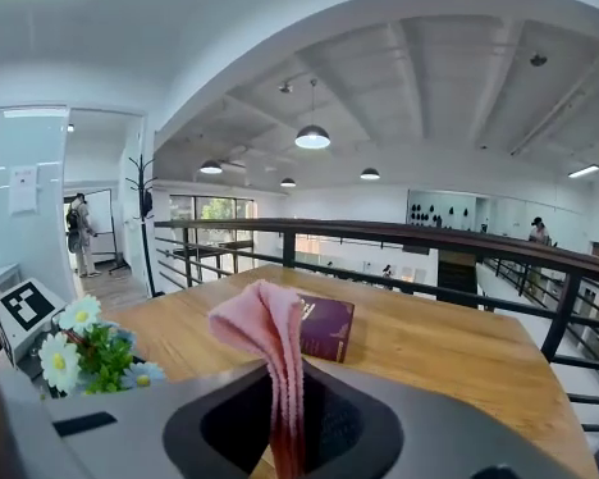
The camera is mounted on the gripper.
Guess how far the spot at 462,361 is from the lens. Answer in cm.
Roughly 26.0 cm from the viewpoint.
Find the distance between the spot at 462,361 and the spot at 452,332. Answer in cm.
I'd say 11.1 cm.
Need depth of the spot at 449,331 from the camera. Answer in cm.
Its depth is about 36.5 cm.
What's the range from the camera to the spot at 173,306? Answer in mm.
The depth is 442 mm.
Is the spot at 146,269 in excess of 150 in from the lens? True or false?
False.
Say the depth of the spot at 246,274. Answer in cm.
Depth: 73.8 cm.
